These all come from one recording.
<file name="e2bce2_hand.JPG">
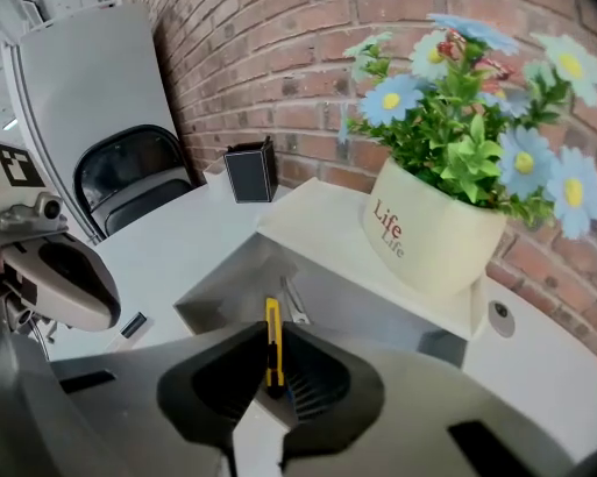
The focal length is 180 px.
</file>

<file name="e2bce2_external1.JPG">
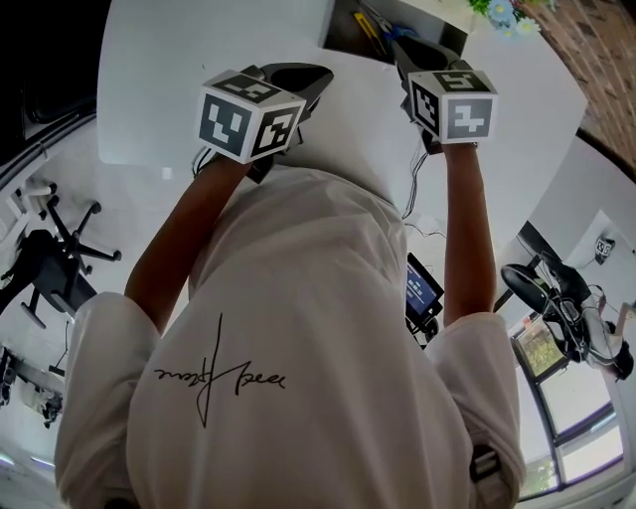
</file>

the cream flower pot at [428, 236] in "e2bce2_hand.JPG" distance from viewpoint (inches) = 4.2
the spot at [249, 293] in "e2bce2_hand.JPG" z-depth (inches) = 8.1
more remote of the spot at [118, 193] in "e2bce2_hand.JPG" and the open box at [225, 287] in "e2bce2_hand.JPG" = spot at [118, 193] in "e2bce2_hand.JPG"
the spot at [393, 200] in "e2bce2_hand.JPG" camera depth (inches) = 5.1
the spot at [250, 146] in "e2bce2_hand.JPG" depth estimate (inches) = 13.5
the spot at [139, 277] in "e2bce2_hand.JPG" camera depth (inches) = 9.1
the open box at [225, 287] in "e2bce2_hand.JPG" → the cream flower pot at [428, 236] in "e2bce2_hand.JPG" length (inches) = 7.7
